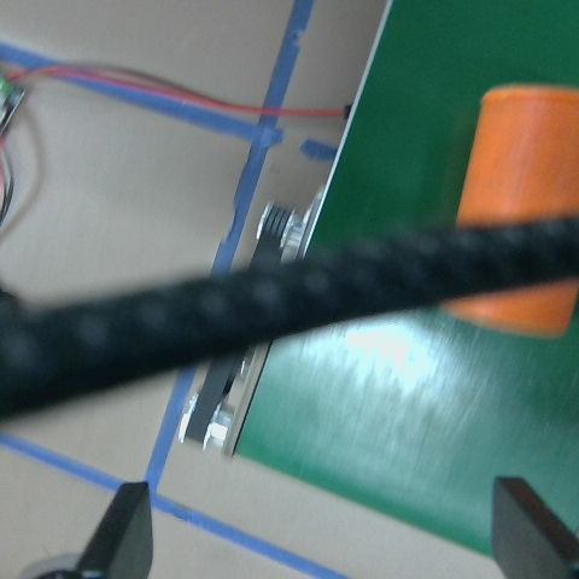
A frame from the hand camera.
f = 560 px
Prompt: Looking at this wrist-camera photo, should the end effector go up or down to be pointed right at the orange cylinder @ (544, 147)?
Response: up

Prompt: What direction, left or right, puts the gripper in line with the orange cylinder @ (544, 147)?
Response: right

